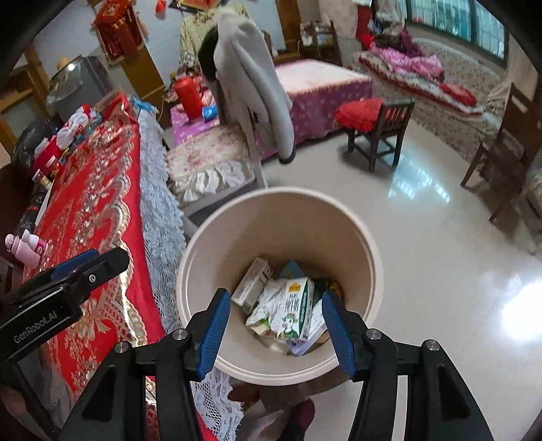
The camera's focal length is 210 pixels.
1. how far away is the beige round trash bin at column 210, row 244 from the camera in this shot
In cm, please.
It's about 32.2 centimeters away.
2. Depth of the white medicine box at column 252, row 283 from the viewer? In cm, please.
Roughly 41.0 centimeters.
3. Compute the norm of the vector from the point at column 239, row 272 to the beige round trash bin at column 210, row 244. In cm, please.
About 11.4 centimeters, straight-line.
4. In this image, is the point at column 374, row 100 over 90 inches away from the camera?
No
